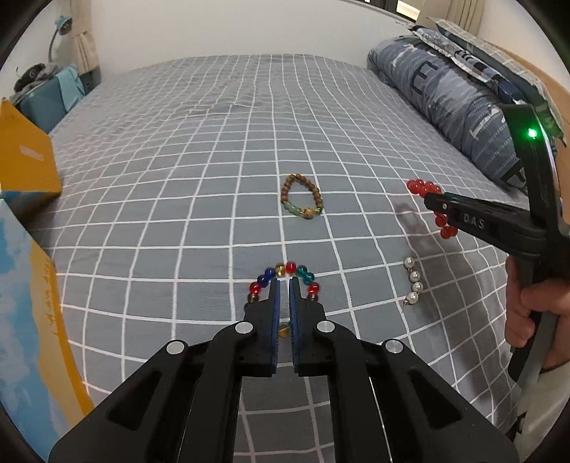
<question>Say the depth of the spot at pixel column 125, row 378.</question>
<answer>11.3 centimetres</answer>
<question>I want to know how far the spot at pixel column 224, row 276 is from the camera.</question>
<answer>18.4 centimetres</answer>
<question>Checking: how far is the spot at pixel column 251, row 327 from my camera right now?</question>
<answer>7.1 centimetres</answer>
<question>In this picture, how far from the camera is the spot at pixel column 435, row 166?</question>
<answer>37.3 centimetres</answer>
<question>From the camera's point of view, how much farther is the spot at pixel column 203, row 67 than the spot at pixel column 265, row 379?</question>
<answer>52.1 centimetres</answer>
